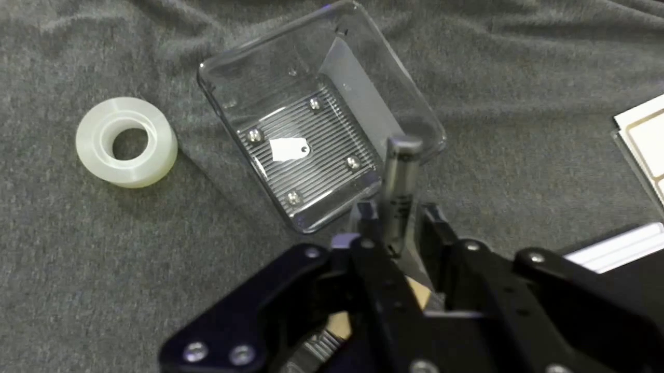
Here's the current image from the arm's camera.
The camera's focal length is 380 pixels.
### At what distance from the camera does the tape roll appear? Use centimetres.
The tape roll sits 24.0 cm from the camera.

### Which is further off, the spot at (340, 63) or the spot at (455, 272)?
Given the spot at (340, 63) and the spot at (455, 272), the farther one from the lens is the spot at (340, 63).

